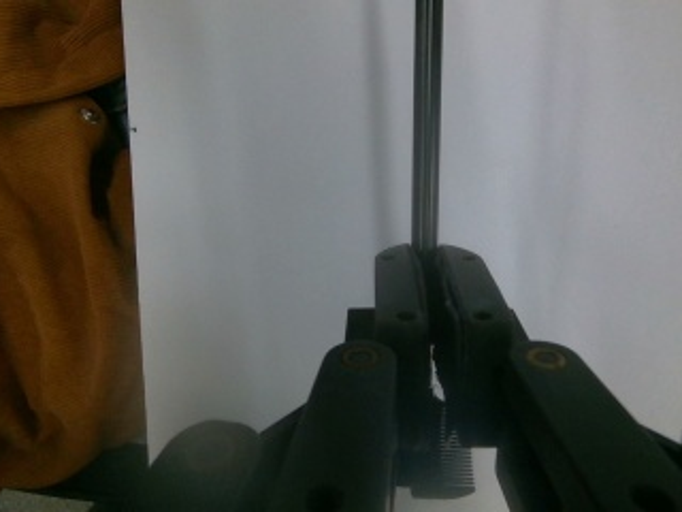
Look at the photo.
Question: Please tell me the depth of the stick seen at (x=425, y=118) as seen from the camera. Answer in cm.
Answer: ~8.9 centimetres

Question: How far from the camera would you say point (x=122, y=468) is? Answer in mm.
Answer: ~292 millimetres

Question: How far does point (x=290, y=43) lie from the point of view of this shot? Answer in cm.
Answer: ~17.5 centimetres

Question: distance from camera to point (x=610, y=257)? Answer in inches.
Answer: ~6.1 inches

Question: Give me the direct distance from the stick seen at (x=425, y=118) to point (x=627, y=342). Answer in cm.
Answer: ~12.3 centimetres

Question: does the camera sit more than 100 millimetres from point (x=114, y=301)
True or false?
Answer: True

